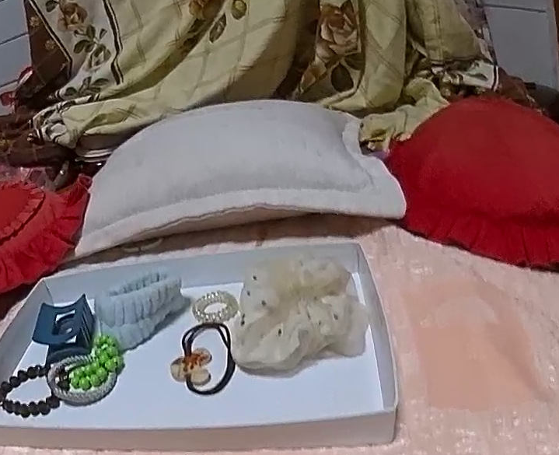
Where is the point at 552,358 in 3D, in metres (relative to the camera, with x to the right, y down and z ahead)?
(0.225, 0.084, 0.332)

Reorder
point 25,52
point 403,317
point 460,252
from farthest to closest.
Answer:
1. point 25,52
2. point 460,252
3. point 403,317

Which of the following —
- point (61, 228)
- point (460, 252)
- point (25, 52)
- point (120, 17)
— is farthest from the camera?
point (25, 52)

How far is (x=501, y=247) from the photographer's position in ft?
1.52

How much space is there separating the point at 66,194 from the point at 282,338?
408 millimetres

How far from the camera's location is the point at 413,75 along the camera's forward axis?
1.06m

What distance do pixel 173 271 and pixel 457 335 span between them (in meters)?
0.27

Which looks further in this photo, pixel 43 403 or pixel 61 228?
pixel 61 228

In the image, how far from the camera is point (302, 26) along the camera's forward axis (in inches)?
38.04

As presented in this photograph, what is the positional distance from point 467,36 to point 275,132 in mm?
717

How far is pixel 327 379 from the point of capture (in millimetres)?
341

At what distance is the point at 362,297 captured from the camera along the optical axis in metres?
0.43

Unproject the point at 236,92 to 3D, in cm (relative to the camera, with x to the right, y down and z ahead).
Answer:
(-7.1, -26.7, 92.4)

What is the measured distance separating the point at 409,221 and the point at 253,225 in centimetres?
18.7

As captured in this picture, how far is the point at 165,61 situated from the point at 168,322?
29.68 inches

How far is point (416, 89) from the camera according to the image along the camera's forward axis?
1.05 metres

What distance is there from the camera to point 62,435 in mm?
288

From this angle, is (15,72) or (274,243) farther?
(15,72)

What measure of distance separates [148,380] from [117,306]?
70mm

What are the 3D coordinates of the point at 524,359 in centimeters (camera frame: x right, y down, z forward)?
(19.6, 8.5, 33.0)

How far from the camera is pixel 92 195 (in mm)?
556

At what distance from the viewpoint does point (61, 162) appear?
966 millimetres
